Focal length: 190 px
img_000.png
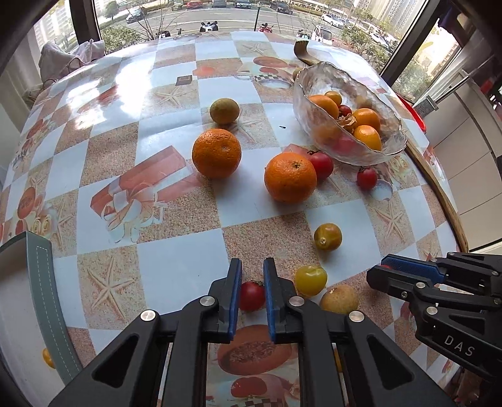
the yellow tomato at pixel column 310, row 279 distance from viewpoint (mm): 116
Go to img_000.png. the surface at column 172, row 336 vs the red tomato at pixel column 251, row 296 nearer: surface at column 172, row 336
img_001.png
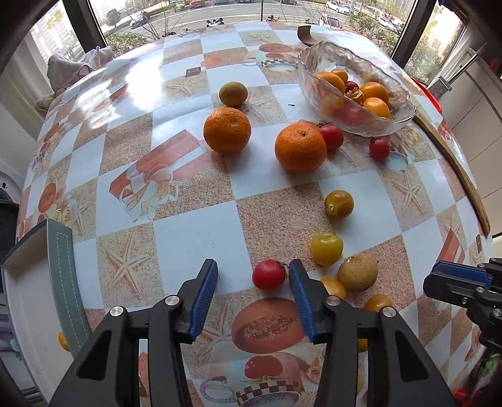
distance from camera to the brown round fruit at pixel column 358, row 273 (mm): 104
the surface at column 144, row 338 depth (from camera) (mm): 61
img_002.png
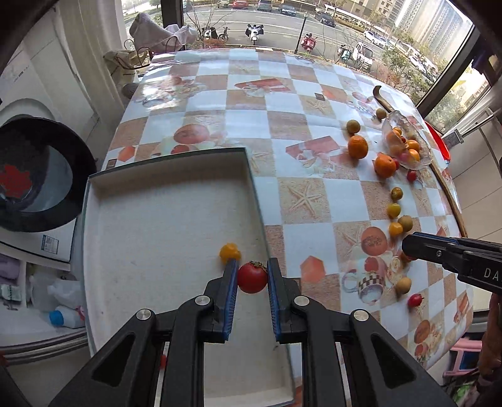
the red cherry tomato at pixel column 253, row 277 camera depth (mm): 117
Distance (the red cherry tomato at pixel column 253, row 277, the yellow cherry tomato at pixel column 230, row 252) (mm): 72
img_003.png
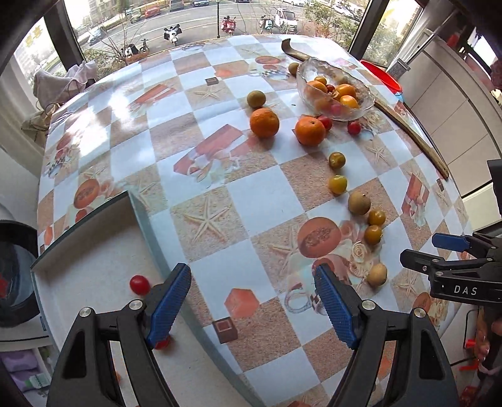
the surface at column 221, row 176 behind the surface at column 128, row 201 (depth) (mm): 39
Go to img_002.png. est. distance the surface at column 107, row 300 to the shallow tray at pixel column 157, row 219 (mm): 121
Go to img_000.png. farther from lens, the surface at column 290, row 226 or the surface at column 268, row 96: surface at column 268, row 96
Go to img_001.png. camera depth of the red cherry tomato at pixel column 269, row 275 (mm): 110
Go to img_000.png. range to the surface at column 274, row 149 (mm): 167
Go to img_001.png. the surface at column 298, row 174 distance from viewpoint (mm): 147
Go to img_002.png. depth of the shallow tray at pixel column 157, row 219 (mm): 205
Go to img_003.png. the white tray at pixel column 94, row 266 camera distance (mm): 161
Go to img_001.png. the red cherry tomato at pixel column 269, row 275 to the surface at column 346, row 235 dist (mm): 67
